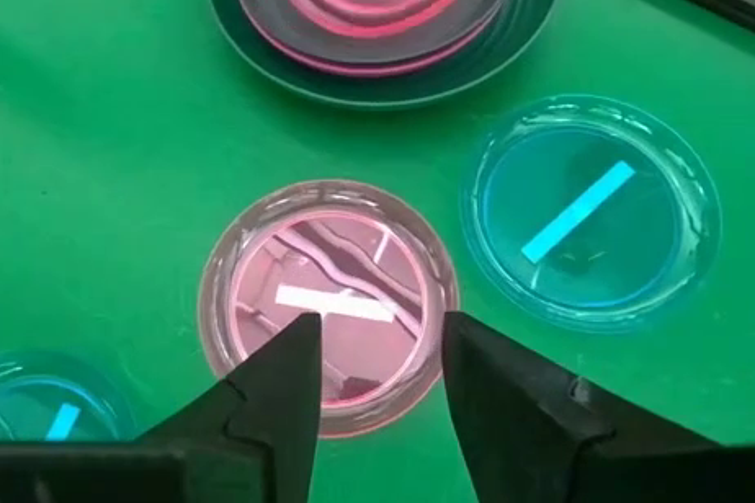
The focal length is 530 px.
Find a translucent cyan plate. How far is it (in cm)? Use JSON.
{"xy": [590, 204], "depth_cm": 34.5}
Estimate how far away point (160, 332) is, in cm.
33.7
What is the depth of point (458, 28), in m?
0.357
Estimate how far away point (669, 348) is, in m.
0.312
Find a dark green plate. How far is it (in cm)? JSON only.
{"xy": [409, 90], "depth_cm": 35.0}
